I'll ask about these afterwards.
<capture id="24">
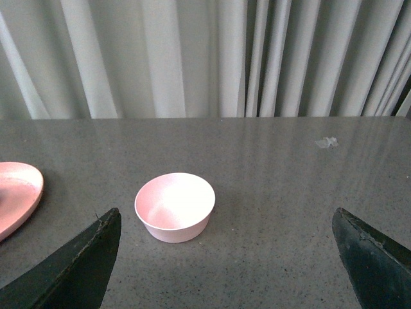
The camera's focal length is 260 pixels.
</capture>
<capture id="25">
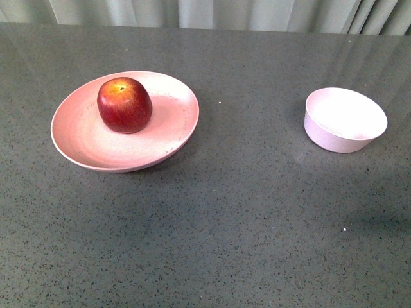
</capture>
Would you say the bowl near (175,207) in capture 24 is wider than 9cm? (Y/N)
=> Y
